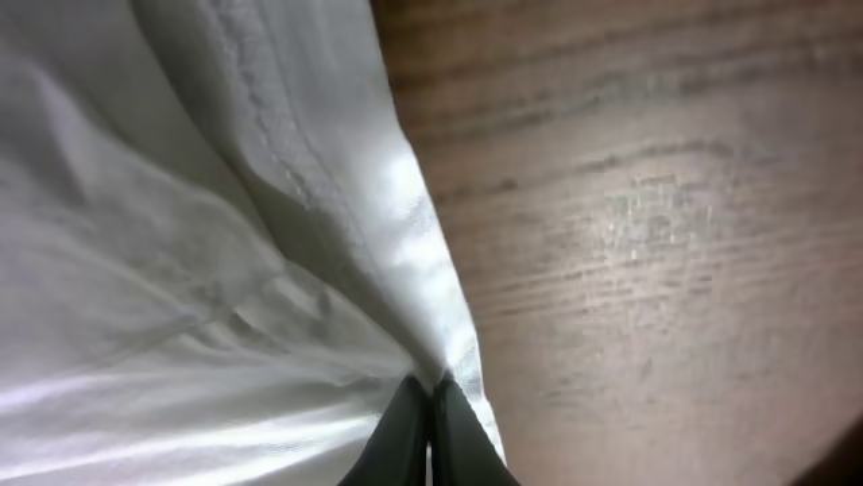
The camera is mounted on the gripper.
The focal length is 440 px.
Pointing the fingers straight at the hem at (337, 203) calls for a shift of 1 centimeter left and 5 centimeters up.
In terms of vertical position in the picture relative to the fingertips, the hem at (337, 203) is further up.
